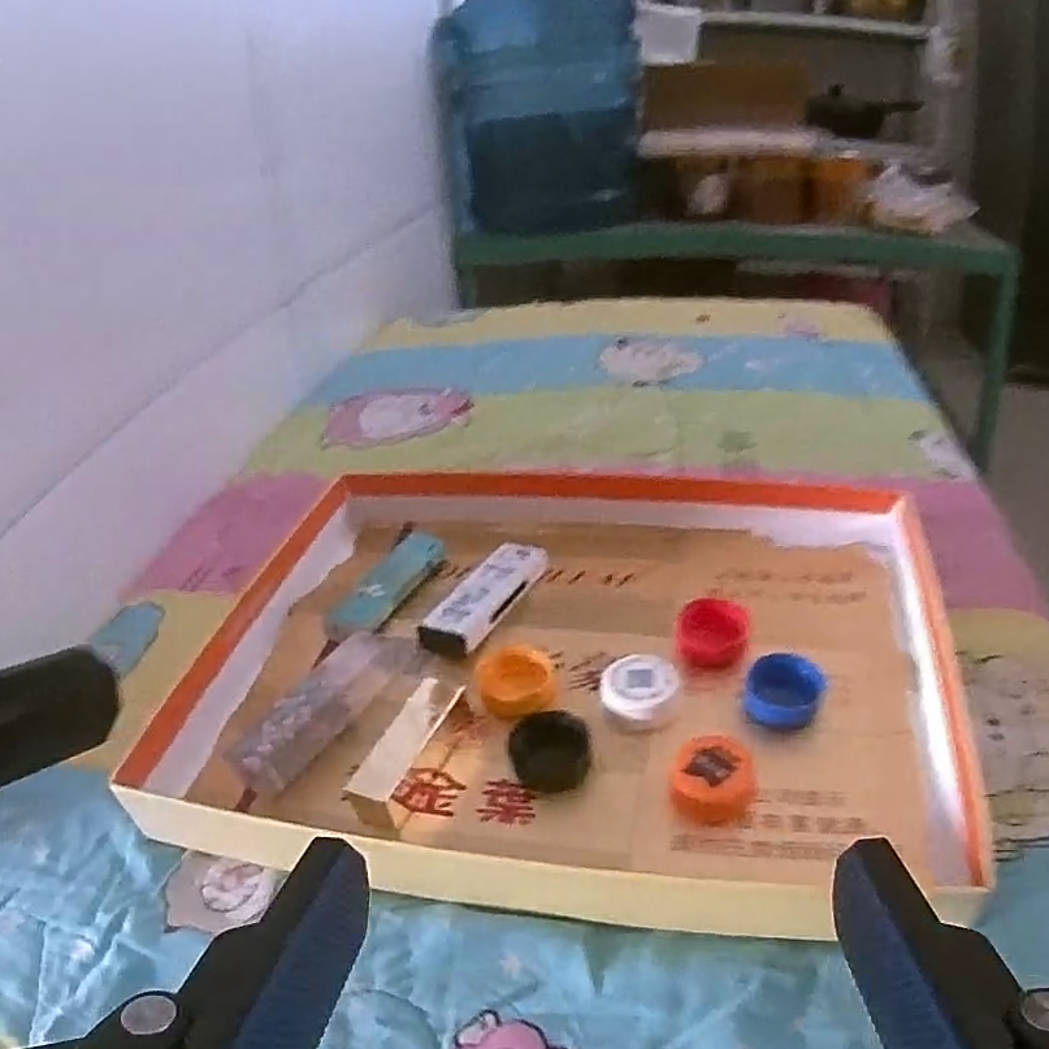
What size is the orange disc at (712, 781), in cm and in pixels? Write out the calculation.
Physical size ≈ 3.1 cm
Endpoints: (704, 736), (721, 823)
Size in pixels = sqrt((721 - 704)^2 + (823 - 736)^2) = 89 px
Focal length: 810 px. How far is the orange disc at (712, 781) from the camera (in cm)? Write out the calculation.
Distance from the camera = focal length * physical size / size in pixels = 810 * 3.1 / 89 = 28.2 cm
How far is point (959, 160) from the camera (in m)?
1.739
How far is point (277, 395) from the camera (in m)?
0.583
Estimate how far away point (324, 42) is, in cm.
56.6
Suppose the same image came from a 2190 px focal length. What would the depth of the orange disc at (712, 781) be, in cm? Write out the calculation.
Distance from the camera = focal length * physical size / size in pixels = 2190 * 3.1 / 89 = 76.3 cm
